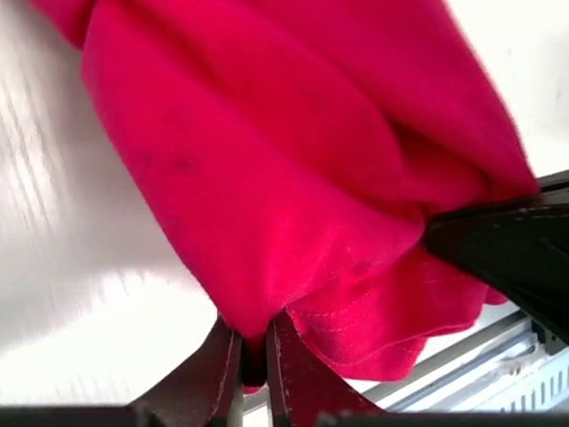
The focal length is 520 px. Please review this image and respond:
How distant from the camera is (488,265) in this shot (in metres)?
0.169

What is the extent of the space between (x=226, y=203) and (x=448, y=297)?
10.0 centimetres

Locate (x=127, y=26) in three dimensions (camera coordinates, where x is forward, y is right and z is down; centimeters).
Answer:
(16.5, -5.1, -5.9)

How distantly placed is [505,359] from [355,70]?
26.8 centimetres

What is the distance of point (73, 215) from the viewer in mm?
203

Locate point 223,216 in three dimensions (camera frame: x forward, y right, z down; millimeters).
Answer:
(135, -17, 1)

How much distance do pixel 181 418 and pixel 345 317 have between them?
0.373 feet

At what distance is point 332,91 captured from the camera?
0.166 metres

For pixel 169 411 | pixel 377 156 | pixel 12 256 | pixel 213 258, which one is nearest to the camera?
pixel 169 411

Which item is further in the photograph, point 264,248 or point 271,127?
point 271,127

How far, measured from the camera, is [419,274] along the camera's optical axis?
0.628 feet

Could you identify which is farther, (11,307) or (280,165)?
(11,307)

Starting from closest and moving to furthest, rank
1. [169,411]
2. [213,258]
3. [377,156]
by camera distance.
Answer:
1. [169,411]
2. [213,258]
3. [377,156]

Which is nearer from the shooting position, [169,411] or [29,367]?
[169,411]

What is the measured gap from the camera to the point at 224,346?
106 millimetres

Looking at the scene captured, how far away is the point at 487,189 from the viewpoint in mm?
182

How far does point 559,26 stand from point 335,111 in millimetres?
270

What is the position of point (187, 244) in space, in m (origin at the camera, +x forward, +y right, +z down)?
(0.134, -0.026, 0.008)

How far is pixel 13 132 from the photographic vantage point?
0.624 feet

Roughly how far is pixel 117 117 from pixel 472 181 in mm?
118

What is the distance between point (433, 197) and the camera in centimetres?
17.7

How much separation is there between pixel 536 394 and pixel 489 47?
0.803 ft

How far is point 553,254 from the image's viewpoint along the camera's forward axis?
15.3 centimetres
